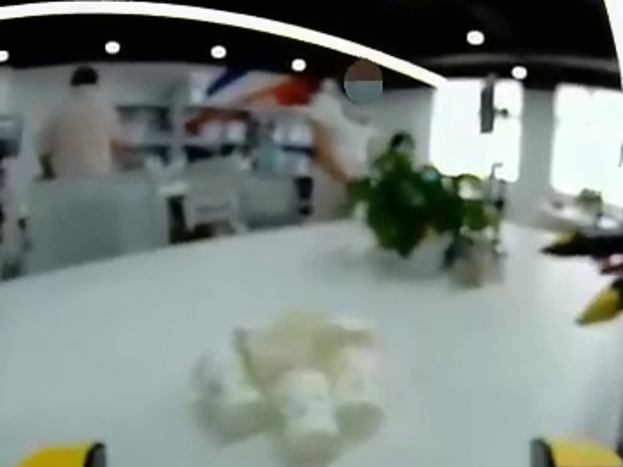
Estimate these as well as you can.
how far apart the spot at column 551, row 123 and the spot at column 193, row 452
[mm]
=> Roughly 5528 millimetres.
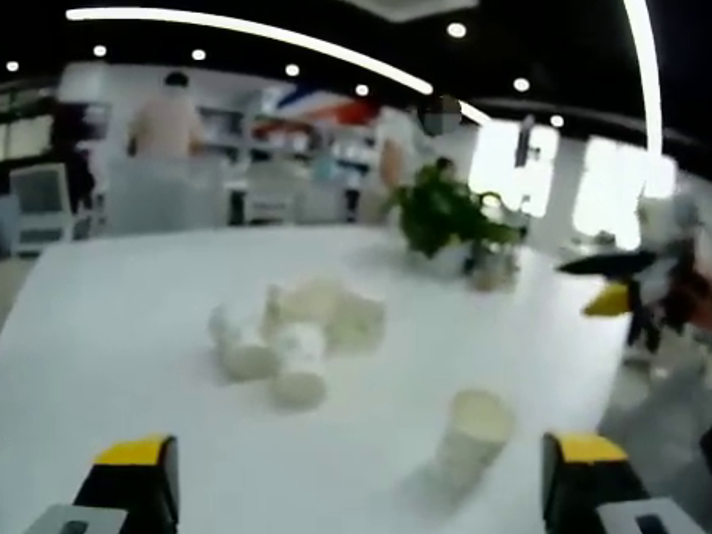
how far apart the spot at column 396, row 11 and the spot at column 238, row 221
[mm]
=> Roughly 2366 millimetres.
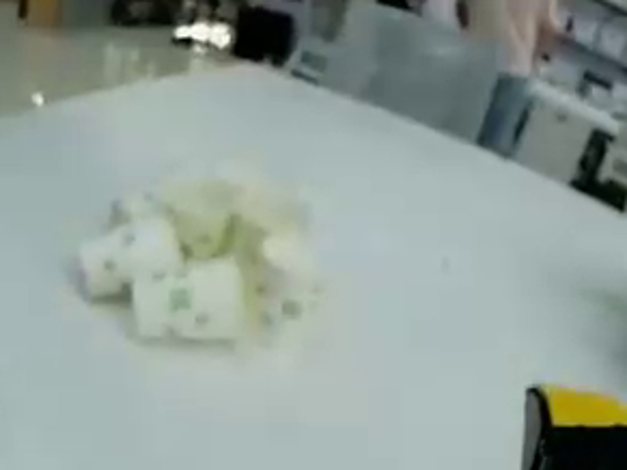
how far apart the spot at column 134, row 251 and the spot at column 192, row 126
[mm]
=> Roughly 448 millimetres.
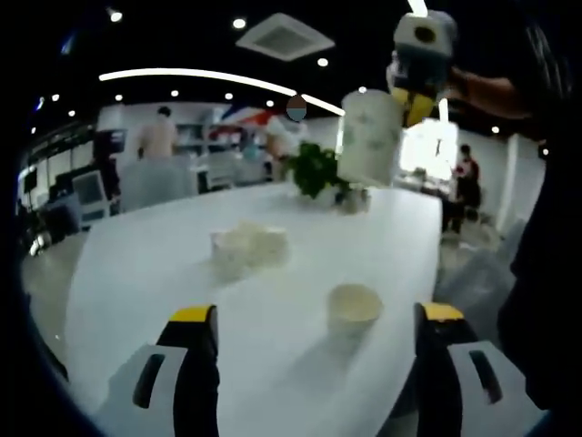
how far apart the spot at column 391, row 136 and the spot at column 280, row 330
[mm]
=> Roughly 301 millimetres.
